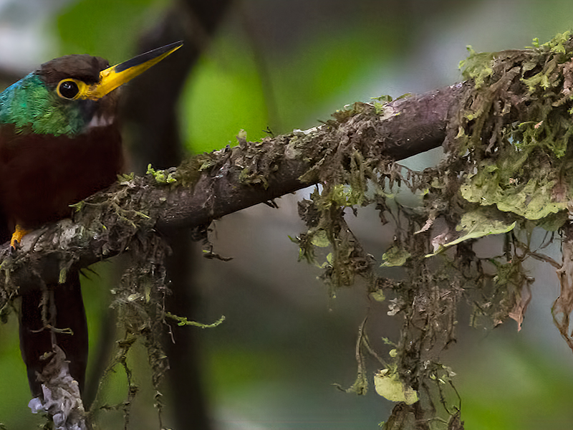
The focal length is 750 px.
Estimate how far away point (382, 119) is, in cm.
24.3
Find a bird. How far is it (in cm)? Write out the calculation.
Pixel: (50, 178)
Edge pixels: (34, 397), (68, 56)
Apparent span = √((68 − 34)² + (397 − 56)²) = 343 px
Actual span ≈ 14.5 cm
Depth = focal length × actual span ÷ apparent span = 750 × 14.5 ÷ 343 = 31.7 cm
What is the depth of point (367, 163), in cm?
24.2
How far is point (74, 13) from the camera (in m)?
0.36
